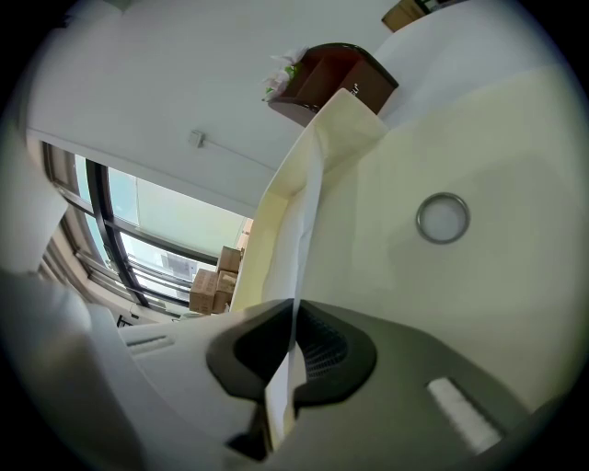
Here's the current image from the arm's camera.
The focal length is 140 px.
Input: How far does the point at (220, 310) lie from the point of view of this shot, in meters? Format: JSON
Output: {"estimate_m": 0.900}
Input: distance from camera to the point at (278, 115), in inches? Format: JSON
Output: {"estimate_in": 24.1}
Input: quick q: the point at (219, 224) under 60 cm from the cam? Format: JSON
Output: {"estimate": false}
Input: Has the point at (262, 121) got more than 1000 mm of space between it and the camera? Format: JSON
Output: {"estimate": false}
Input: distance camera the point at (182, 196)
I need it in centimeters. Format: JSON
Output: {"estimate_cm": 105.2}
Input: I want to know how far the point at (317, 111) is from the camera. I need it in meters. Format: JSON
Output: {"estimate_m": 0.117}
